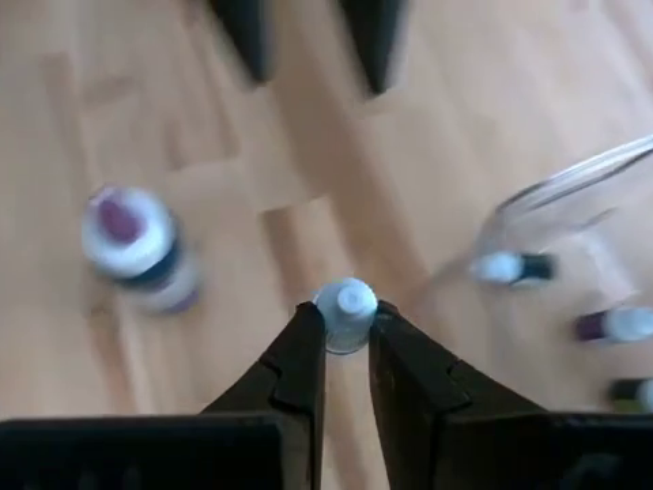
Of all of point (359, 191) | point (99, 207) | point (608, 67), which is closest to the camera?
point (99, 207)

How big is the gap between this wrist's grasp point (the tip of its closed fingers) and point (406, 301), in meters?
0.157

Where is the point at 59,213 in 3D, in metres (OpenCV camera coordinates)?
(-0.152, -0.018, 0.242)

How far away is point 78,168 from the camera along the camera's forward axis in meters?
0.252

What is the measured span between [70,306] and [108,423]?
228mm

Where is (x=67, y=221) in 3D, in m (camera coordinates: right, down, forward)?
(-0.146, -0.013, 0.242)

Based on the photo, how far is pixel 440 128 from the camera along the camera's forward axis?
30.3 cm

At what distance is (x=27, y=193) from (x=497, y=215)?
0.284 metres

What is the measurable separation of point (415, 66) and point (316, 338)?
28.0 cm

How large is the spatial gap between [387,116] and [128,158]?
0.168 m

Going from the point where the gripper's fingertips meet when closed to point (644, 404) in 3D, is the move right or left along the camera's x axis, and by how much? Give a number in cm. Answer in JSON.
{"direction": "right", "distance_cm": 16.2}

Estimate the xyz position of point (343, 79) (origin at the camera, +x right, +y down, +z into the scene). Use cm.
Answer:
(1.1, -11.3, 30.2)

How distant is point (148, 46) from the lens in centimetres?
28.4

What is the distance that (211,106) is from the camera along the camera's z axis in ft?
0.915

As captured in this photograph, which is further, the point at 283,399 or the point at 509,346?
the point at 509,346

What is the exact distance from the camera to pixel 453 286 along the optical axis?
269mm

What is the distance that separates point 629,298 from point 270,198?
0.236 metres

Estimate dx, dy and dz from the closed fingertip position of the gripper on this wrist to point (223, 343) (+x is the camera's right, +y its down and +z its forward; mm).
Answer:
(-61, 34, 126)

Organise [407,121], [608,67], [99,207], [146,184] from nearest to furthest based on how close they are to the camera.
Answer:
[99,207], [146,184], [407,121], [608,67]

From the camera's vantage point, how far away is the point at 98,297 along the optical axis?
0.232m

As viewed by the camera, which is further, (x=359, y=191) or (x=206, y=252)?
(x=359, y=191)

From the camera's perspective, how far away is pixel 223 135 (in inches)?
10.78

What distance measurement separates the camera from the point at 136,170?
25.8cm

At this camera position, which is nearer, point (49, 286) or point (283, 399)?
point (283, 399)

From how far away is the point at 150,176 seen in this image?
0.846 ft

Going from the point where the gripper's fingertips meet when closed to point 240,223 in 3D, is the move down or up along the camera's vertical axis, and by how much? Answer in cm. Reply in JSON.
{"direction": "up", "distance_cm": 3.1}

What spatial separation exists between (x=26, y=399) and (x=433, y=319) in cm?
22.0
